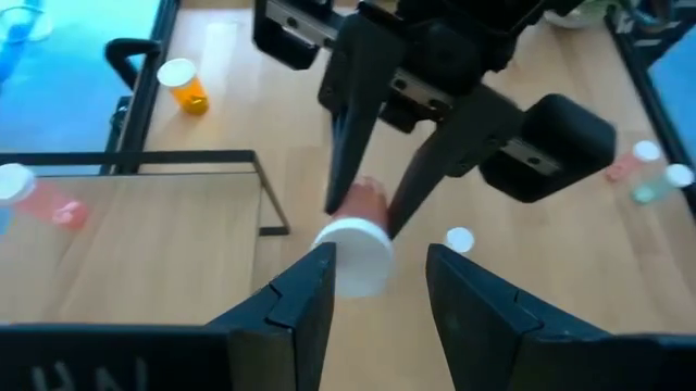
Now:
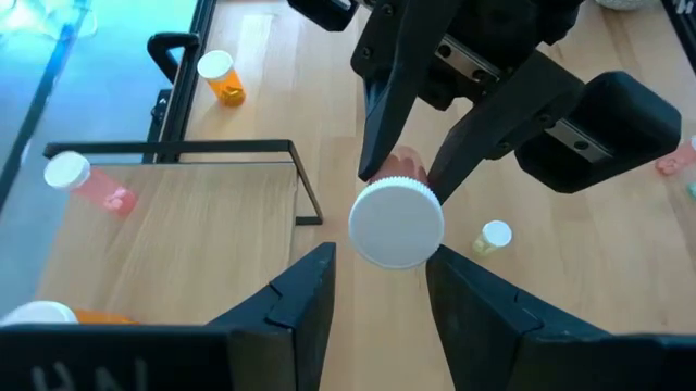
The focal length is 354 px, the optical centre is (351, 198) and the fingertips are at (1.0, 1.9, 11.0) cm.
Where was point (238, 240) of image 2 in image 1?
[199, 253]
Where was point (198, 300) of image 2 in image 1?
[160, 312]
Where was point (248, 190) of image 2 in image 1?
[210, 202]
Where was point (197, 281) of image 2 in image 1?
[156, 296]
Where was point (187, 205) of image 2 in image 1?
[145, 218]
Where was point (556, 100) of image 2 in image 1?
[501, 126]
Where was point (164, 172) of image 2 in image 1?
[120, 184]
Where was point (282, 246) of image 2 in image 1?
[245, 258]
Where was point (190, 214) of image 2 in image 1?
[148, 227]
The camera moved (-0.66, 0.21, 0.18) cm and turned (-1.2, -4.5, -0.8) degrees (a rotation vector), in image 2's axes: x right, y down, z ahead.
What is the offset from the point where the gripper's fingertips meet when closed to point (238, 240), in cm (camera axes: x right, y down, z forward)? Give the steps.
Match in image 1: (199, 253)
Lens distortion: small
Without the rotation = (199, 253) rotated by (1.2, 4.5, 0.8) degrees = (231, 242)
Parallax in x = 231 - 238 = -7 px, too small to triangulate
Estimated depth: about 28.1 cm
Right of the camera = (x - centre x) * depth / focal length = (238 - 351) * 28.1 / 354 = -9.0 cm
Down from the camera = (y - centre y) * depth / focal length = (240 - 198) * 28.1 / 354 = 3.3 cm
Offset = (right, down, depth) - fingertips = (-9.0, 3.3, 28.1) - (1.0, 1.9, 11.0) = (-10.0, 1.4, 17.1) cm
Between the fingers? no
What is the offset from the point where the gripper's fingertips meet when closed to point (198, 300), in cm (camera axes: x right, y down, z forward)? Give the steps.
Match in image 1: (160, 312)
Lens distortion: small
Without the rotation = (160, 312) rotated by (1.2, 4.5, 0.8) degrees = (194, 297)
Parallax in x = 194 - 198 = -4 px, too small to triangulate
Estimated depth: about 26.7 cm
Right of the camera = (x - centre x) * depth / focal length = (198 - 351) * 26.7 / 354 = -11.5 cm
Down from the camera = (y - centre y) * depth / focal length = (300 - 198) * 26.7 / 354 = 7.7 cm
Offset = (right, down, depth) - fingertips = (-11.5, 7.7, 26.7) - (1.0, 1.9, 11.0) = (-12.5, 5.8, 15.7) cm
Between the fingers? no
